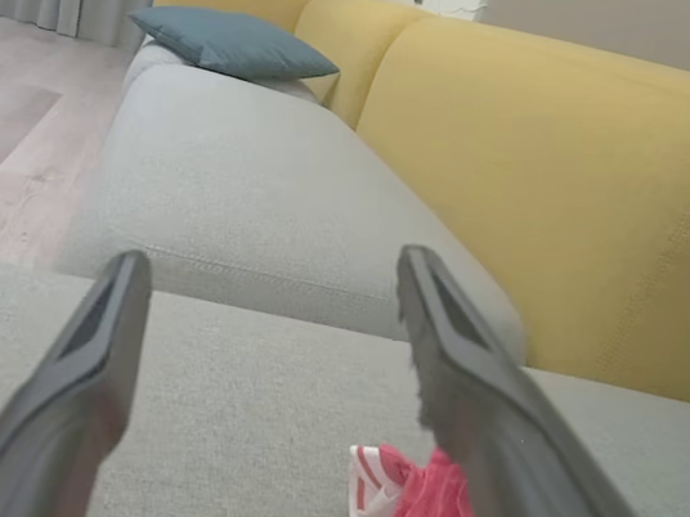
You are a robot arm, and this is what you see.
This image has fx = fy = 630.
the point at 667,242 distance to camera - 0.724 m.
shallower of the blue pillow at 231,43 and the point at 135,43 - The blue pillow at 231,43.
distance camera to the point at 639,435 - 0.531 m.
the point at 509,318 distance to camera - 0.799 m.
